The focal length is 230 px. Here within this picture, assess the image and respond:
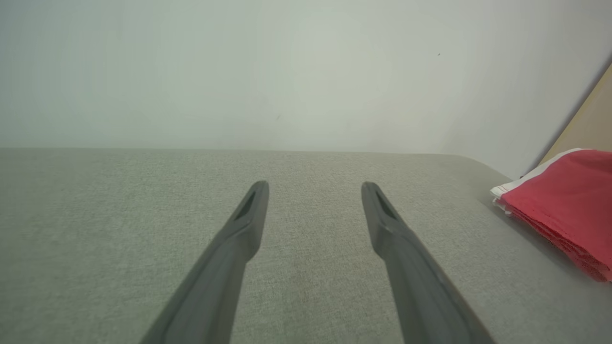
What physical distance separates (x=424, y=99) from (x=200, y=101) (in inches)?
22.68

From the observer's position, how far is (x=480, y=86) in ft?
2.25

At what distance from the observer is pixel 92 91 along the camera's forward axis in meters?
0.37

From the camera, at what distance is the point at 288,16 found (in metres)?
0.42

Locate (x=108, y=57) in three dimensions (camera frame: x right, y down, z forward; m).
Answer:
(-0.321, -0.202, 0.357)

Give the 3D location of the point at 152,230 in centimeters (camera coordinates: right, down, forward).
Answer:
(-12.2, 3.9, 18.0)

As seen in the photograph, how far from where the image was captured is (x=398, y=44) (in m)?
0.52

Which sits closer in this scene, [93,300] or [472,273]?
[93,300]

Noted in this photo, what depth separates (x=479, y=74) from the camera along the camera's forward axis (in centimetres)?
65.8

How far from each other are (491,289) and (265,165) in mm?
279

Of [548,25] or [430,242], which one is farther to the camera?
[548,25]

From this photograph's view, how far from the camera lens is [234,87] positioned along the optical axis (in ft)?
1.48

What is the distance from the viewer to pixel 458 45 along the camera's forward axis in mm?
583

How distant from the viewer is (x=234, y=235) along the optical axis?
0.259 feet

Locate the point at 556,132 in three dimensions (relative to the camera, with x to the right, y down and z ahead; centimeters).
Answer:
(114.9, -22.7, 99.5)

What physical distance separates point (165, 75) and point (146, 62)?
33mm

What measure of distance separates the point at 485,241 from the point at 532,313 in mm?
86

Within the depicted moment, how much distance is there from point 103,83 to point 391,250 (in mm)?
510

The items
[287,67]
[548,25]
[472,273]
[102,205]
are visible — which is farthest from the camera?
[548,25]

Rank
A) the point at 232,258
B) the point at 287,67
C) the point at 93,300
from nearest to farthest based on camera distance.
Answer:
the point at 232,258, the point at 93,300, the point at 287,67

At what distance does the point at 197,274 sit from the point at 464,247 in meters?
0.28

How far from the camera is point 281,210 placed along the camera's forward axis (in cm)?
23.3

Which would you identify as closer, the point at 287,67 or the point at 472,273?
the point at 472,273
